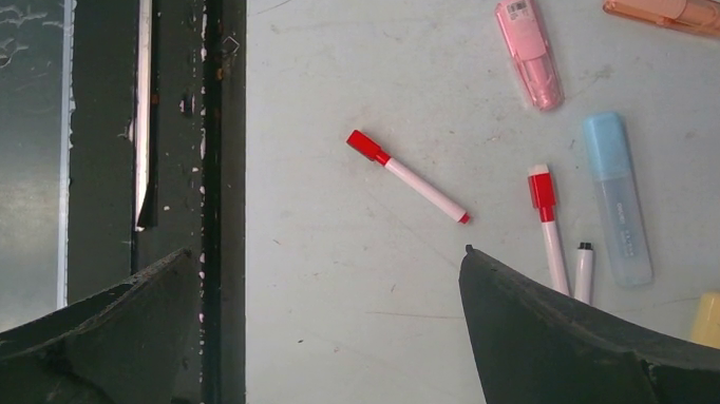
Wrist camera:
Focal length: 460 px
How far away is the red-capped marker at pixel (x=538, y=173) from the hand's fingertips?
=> 227 mm
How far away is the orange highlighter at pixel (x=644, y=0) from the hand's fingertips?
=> 310 mm
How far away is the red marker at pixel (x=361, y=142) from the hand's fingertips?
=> 197 mm
